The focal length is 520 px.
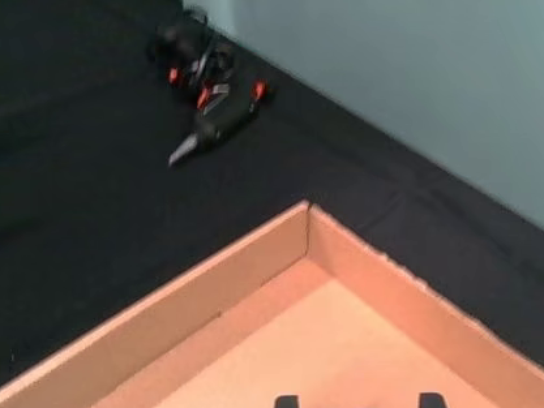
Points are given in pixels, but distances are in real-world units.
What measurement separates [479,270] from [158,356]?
0.19 meters

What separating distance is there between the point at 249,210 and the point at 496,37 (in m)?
0.42

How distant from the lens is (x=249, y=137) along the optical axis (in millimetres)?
403

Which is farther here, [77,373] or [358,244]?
[358,244]

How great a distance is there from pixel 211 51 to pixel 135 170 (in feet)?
0.37

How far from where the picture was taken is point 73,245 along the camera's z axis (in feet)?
1.06

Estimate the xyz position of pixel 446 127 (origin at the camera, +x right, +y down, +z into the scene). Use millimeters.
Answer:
(245, -108, 707)

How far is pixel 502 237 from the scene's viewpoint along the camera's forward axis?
323 mm

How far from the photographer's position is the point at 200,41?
0.43 metres

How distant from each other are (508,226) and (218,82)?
236 millimetres

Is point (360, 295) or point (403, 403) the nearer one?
point (403, 403)

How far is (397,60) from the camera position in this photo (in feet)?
2.39

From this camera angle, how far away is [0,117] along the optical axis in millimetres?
421

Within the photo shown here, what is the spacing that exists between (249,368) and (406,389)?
0.08 metres

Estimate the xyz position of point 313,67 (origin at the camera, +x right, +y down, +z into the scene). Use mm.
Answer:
(73, -233, 891)

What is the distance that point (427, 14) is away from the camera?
2.152 feet

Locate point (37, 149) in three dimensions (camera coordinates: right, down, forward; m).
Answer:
(-0.169, -0.039, 0.392)

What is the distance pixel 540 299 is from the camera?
0.29 metres

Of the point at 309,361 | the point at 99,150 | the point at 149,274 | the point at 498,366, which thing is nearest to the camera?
the point at 498,366

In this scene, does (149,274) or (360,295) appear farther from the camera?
(149,274)

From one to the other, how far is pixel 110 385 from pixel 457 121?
1.919 feet

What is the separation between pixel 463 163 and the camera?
0.71 meters

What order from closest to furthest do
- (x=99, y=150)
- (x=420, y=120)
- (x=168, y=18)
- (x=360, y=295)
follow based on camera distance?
(x=360, y=295) → (x=99, y=150) → (x=168, y=18) → (x=420, y=120)
